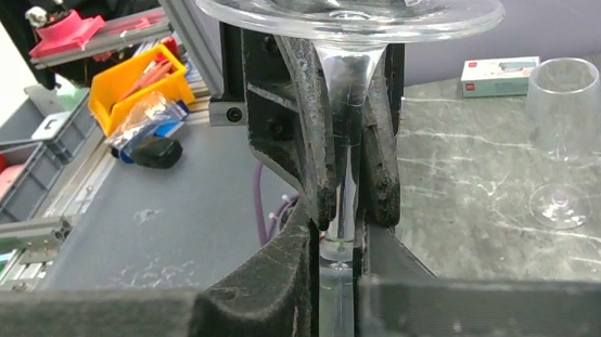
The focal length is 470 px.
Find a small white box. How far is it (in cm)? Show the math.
Pixel: (496, 77)
Edge pixels: (499, 59), (501, 96)
Span in the image = √((501 - 499)² + (96 - 59)²) = 37 px
True span ≈ 5.8 cm
Distance = focal length · true span / span in the image = 470 · 5.8 / 37 = 73.7 cm
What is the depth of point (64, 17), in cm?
126.9
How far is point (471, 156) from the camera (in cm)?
62.7
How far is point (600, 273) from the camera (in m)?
0.461
